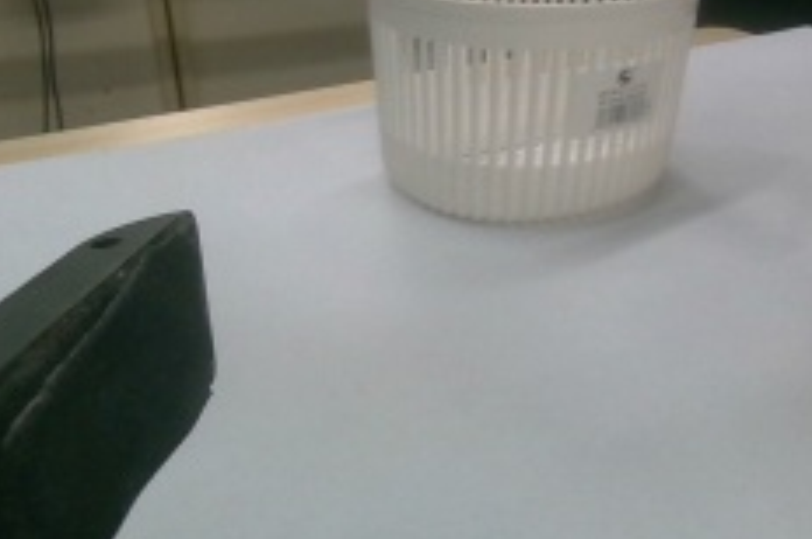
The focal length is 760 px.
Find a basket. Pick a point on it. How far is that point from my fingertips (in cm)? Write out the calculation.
Where the fingertips would meet: at (563, 239), depth ≈ 11.4 cm
Basket: at (530, 40), depth ≈ 29.6 cm
Forward = object depth − fingertip depth = 29.6 − 11.4 = 18.2 cm
Right of the fingertips ≈ 0.2 cm
Down from the fingertips ≈ -6.5 cm
Total distance = √(forward² + right² + down²) = √(18.2² + 0.2² + (-6.5)²) = 19.3 cm
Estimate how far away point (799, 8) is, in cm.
115.7
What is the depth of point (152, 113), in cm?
145.2
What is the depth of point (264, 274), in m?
0.30
